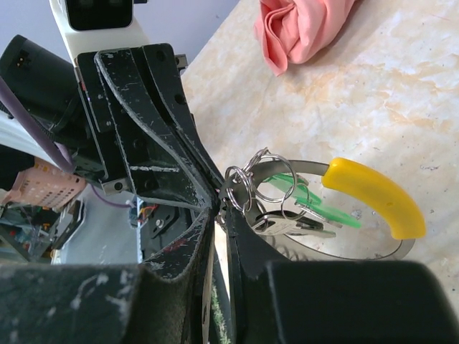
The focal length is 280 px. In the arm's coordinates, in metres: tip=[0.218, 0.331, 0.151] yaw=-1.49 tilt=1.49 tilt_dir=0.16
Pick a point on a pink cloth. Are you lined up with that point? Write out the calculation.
Pink cloth: at (294, 29)
Going straight down, the gripper lands at: (338, 264)
Gap right in the picture: about 0.027 m, after correcting for the viewing angle (in raw pixels, the point is left of the landing spot)
Gap up in the picture: about 0.260 m
Picture right, in the arm's axes = (cos(yaw), sin(yaw)) = (cos(-1.49), sin(-1.49)) = (0.081, -0.997)
Picture up, in the arm's axes = (-sin(yaw), cos(yaw)) = (0.997, 0.081)
Move = gap right * picture right + gap up * picture up = 0.027 * (0.081, -0.997) + 0.260 * (0.997, 0.081) = (0.261, -0.006) m
Target = tip + move = (0.218, 0.331) + (0.261, -0.006) = (0.479, 0.325) m
Distance to move = sqrt(0.261^2 + (-0.006)^2) = 0.261 m
Lined up (within 0.02 m)? 0.261 >= 0.02, so no
